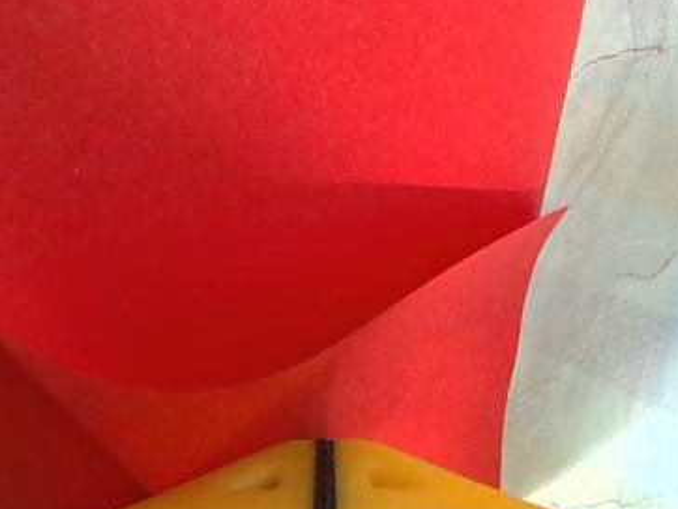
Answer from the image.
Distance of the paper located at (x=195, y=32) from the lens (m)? 0.063 m
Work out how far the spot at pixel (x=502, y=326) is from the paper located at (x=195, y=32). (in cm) 7.4 cm
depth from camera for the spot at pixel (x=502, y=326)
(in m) 0.119 m
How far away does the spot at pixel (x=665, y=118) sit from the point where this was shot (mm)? 140 mm
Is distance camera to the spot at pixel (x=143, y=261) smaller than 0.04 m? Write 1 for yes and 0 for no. 0
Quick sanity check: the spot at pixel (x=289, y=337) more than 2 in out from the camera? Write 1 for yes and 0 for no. 1
